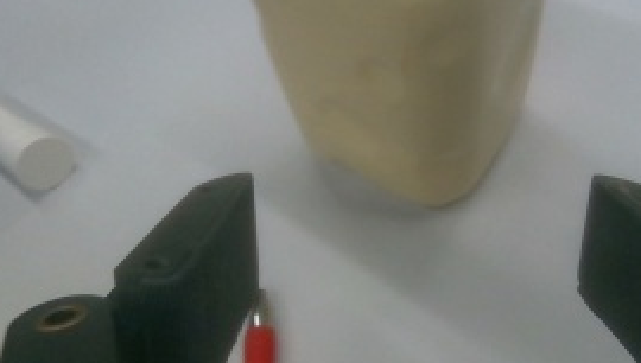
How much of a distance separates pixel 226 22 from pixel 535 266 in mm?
221

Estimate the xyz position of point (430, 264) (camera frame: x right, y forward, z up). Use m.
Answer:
(0.044, 0.201, -0.033)

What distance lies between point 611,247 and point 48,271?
22.7 cm

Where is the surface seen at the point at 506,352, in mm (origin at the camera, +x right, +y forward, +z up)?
(66, 177, -60)

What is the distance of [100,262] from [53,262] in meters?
0.022

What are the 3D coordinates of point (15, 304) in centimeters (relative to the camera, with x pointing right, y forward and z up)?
(-12.7, 23.0, -5.2)

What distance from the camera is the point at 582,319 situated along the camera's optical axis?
17.8cm

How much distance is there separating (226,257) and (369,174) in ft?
0.456

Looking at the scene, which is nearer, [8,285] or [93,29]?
[8,285]

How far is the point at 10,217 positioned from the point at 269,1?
6.99 inches

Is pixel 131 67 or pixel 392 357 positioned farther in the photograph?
pixel 131 67

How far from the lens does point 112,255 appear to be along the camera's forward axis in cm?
23.5

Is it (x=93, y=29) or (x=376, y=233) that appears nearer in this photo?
(x=376, y=233)

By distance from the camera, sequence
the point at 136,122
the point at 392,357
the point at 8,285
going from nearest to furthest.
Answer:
1. the point at 392,357
2. the point at 8,285
3. the point at 136,122

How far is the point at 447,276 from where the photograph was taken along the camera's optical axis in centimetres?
19.7

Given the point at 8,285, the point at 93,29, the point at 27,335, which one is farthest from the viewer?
the point at 93,29

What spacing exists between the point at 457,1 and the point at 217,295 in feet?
0.302

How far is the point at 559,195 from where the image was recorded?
206mm

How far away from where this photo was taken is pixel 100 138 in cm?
27.5

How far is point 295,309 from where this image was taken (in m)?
0.203

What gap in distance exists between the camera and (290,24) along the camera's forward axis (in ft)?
0.536

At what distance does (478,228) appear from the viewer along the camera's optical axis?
0.205m

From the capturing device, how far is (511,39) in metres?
0.164
